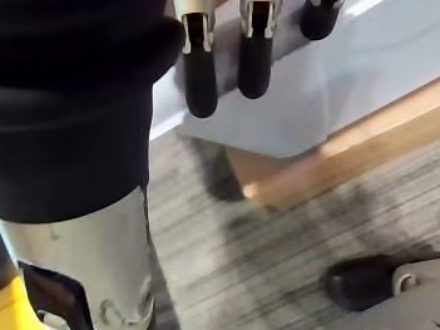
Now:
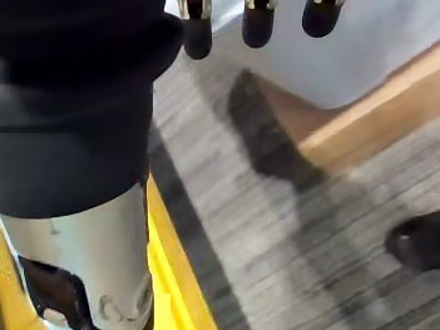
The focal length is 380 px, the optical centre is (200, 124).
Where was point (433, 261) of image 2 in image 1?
[360, 304]
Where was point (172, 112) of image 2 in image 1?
hidden
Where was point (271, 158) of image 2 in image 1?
[226, 184]
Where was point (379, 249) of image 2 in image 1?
[313, 284]
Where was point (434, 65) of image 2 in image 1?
[375, 130]
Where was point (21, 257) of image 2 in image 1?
on the gripper
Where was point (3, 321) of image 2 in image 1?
out of view
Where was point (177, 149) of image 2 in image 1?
hidden
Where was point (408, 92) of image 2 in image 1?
[350, 149]
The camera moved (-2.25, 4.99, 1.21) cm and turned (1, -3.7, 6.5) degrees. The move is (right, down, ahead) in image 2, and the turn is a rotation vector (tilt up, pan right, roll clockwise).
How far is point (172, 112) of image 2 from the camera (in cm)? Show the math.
In image 1: hidden, so can't triangulate
Depth by eye ≈ 78.2 cm
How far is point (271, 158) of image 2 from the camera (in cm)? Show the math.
In image 1: (226, 184)
Lens distortion: small
Corrected for the turn = (226, 184) rotated by (-1, 3.7, -6.5) degrees = (258, 186)
Parallax in y = 186 − 158 = 28 px
Pixels from centre = 186 − 124 = 62 px
Depth = (focal length × move down − pixels from centre × move ahead) / parallax = (380 × 4.99 − 62 × 1.21) / 28 = (1896.2 − 75.02) / 28 = 1821.18 / 28 = 65.0 cm
